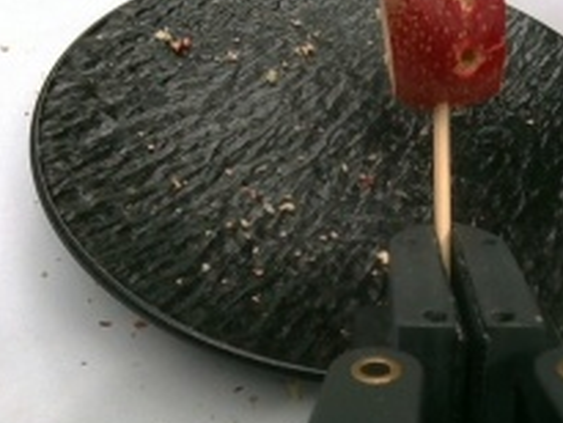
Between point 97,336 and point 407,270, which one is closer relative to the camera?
point 407,270

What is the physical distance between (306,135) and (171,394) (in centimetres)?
10.0

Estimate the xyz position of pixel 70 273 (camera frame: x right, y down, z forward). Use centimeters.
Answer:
(-6.0, 1.8, 18.2)

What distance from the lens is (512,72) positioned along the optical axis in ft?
0.782

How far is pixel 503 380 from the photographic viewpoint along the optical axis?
0.237 feet

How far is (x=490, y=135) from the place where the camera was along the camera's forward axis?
0.216 meters

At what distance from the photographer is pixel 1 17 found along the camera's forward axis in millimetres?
271

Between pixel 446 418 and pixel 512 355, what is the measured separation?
0.041 ft

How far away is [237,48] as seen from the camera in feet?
0.797

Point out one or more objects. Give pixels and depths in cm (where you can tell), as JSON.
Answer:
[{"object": "skewer", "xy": [443, 166]}, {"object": "plate", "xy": [155, 188], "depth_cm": 18.6}]

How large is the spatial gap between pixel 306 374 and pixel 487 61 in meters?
0.079

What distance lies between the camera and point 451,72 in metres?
0.094

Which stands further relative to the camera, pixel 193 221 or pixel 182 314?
pixel 193 221

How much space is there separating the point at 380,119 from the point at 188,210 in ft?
0.273

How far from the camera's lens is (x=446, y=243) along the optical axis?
10.0 centimetres

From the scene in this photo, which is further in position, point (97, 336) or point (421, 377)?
point (97, 336)

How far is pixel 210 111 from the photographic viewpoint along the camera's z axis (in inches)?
8.57

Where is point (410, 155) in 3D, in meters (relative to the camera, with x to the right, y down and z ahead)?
(0.046, -0.020, 0.209)
